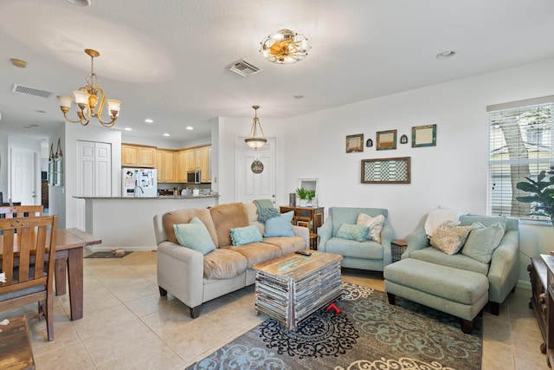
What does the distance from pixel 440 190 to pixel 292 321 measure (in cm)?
286

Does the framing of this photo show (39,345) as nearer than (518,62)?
Yes

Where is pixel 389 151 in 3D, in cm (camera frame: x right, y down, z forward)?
(179, -54, 411)

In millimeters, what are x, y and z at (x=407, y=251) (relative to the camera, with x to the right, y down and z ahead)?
(1559, 798, 3072)

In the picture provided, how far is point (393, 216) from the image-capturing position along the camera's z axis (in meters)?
4.05

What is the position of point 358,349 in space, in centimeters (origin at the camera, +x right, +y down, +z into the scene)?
(61, 123, 191)

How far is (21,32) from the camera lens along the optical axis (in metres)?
2.30

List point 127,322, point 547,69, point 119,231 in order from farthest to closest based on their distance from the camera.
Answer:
point 119,231
point 547,69
point 127,322

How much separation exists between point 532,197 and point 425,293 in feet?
4.97

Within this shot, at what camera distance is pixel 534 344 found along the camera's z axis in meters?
1.98

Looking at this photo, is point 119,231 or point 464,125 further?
point 119,231

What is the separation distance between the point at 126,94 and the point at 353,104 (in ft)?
12.1

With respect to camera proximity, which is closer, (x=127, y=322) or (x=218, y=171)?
(x=127, y=322)

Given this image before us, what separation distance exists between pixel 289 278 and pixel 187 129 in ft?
17.9

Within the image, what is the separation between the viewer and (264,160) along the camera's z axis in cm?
543

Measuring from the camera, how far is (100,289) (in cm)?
296

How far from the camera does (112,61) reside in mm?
2877

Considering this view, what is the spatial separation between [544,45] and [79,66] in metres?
5.04

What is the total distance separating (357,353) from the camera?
1874 millimetres

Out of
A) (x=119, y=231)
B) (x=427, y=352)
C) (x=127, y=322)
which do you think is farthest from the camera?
(x=119, y=231)

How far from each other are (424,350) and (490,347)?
0.52m

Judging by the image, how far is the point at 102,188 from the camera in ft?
20.2

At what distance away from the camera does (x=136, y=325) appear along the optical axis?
2.24 m
